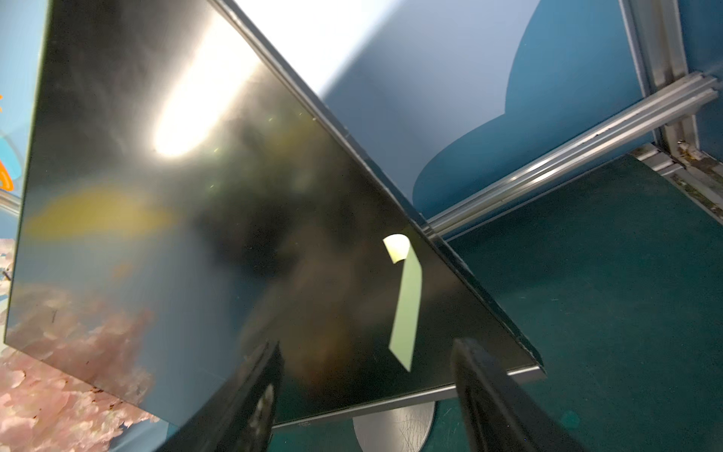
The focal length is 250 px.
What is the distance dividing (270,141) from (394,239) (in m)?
0.091

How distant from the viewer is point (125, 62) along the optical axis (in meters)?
0.126

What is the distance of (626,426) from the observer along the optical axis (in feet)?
0.909

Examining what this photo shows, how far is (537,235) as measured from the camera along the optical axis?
450mm

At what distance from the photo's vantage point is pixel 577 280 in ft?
1.230

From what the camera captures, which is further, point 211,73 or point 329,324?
point 329,324

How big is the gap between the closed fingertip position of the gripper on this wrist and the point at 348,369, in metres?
0.194

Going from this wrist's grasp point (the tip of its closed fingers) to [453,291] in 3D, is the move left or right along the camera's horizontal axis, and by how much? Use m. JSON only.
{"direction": "right", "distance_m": 0.062}

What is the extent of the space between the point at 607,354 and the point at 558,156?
26.8cm

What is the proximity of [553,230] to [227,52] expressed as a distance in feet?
1.689

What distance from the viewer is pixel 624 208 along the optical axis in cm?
38.0

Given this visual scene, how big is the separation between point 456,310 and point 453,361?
0.104m

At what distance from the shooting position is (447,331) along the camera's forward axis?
0.198 m

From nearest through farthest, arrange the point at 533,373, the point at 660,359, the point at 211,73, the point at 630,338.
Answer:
the point at 211,73, the point at 533,373, the point at 660,359, the point at 630,338

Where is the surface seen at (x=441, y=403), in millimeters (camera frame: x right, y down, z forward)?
(132, 297, 418)

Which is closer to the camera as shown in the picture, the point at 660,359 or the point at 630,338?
the point at 660,359

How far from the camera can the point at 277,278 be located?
206 mm

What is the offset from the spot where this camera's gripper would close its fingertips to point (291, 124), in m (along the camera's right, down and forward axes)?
(-0.038, -0.093, 0.038)

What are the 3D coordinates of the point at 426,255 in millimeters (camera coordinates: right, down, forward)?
(42, 26, 163)

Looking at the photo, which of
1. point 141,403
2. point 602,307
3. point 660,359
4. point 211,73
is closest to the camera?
point 211,73

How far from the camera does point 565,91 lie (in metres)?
0.397

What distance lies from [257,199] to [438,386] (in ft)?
0.755

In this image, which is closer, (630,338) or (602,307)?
(630,338)

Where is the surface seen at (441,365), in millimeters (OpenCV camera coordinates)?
(70, 127, 224)

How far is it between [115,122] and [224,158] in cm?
6.3

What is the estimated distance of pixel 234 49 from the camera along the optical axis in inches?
4.64

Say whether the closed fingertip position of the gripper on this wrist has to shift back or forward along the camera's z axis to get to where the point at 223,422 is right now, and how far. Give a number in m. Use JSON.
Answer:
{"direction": "back", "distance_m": 0.032}
